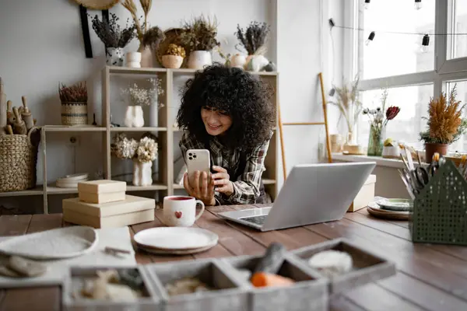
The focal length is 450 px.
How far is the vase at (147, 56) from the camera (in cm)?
330.1
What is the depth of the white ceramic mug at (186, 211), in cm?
134.1
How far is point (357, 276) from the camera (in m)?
0.844
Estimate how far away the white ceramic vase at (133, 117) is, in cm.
322.5
